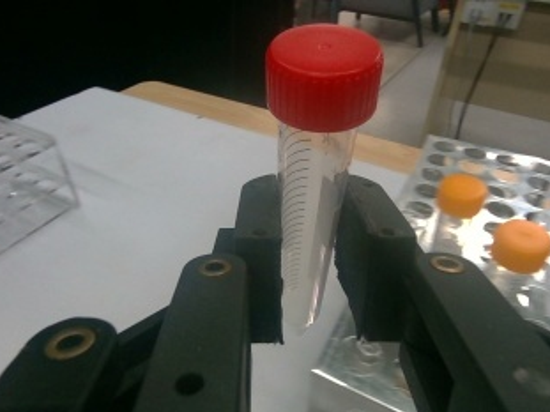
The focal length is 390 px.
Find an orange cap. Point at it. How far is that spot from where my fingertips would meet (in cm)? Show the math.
Where the fingertips would meet: at (311, 234), depth: about 11.2 cm
Orange cap: at (522, 244), depth: about 14.4 cm
Ahead = object depth - fingertip depth = 14.4 - 11.2 = 3.2 cm
Right of the fingertips: about 8.3 cm
Down from the fingertips: about 0.6 cm
Straight-line distance = sqrt(ahead^2 + right^2 + down^2) = sqrt(3.2^2 + 8.3^2 + 0.6^2) = 8.9 cm
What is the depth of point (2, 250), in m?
0.312
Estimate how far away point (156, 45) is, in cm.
112.9
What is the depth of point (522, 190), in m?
0.267
